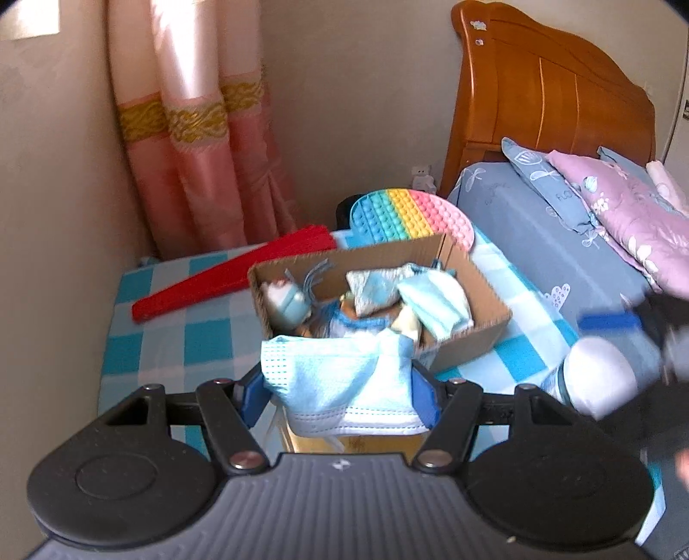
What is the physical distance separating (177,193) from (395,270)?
1.266 ft

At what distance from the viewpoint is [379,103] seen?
3.200ft

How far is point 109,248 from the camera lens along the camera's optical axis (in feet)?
1.17

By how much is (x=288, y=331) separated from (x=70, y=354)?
0.23 metres

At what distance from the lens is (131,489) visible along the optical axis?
43mm

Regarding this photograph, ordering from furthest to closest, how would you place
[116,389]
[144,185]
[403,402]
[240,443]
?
[144,185], [116,389], [403,402], [240,443]

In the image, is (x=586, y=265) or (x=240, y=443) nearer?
(x=240, y=443)

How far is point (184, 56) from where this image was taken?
28.2 centimetres

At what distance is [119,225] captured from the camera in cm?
40.0

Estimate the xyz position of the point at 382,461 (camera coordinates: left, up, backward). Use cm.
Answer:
(-0.9, -3.6, -6.0)

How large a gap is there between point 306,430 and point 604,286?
795 mm

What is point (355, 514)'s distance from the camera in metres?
0.04

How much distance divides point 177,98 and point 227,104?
0.409 ft

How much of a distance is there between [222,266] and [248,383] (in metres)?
0.31

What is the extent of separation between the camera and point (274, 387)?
12.3 cm

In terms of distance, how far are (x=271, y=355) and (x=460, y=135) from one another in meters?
1.10

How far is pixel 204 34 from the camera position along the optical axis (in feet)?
0.89

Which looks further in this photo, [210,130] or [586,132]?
[586,132]

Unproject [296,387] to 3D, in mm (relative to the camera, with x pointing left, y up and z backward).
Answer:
(18, -40, -125)

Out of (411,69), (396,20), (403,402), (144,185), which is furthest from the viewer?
(411,69)

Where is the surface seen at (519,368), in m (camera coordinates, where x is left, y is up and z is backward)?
(-0.201, -0.089, -0.315)

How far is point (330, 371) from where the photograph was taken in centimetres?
12.8

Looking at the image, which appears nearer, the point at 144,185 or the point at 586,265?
the point at 144,185
